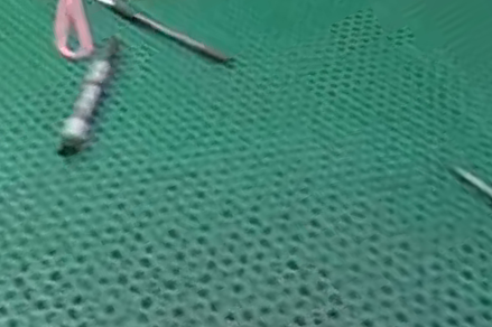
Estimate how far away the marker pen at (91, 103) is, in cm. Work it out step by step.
Edge pixels: (110, 38), (66, 154)
Actual span across the view ≈ 10.5 cm
Span in pixels = √((110 - 66)² + (154 - 38)²) = 124 px
Focal length ≈ 770 px
Distance = focal length · actual span / span in pixels = 770 · 10.5 / 124 = 65.2 cm
